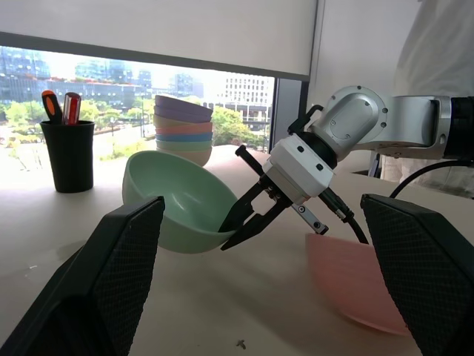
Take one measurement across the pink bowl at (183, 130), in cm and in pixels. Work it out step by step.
Real span ~ 12.1 cm
Edge pixels: (156, 133), (212, 127)
Span in the image = sqrt((212 - 156)**2 + (133 - 127)**2) = 56 px
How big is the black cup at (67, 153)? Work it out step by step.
Real span ~ 11.8 cm
Edge pixels: (67, 125), (68, 192)
Span in the image = sqrt((68 - 67)**2 + (192 - 125)**2) = 67 px
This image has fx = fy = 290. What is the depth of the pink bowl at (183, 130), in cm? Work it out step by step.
Distance = focal length * real span / span in the image = 290 * 12.1 / 56 = 62.7 cm
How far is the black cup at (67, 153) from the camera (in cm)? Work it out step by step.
Distance = focal length * real span / span in the image = 290 * 11.8 / 67 = 51.1 cm
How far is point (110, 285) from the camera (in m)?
0.06
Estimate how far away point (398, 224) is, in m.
0.08
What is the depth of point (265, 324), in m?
0.24
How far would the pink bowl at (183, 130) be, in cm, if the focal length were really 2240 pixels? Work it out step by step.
Distance = focal length * real span / span in the image = 2240 * 12.1 / 56 = 484.0 cm
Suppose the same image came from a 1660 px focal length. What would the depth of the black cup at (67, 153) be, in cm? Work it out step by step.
Distance = focal length * real span / span in the image = 1660 * 11.8 / 67 = 292.4 cm
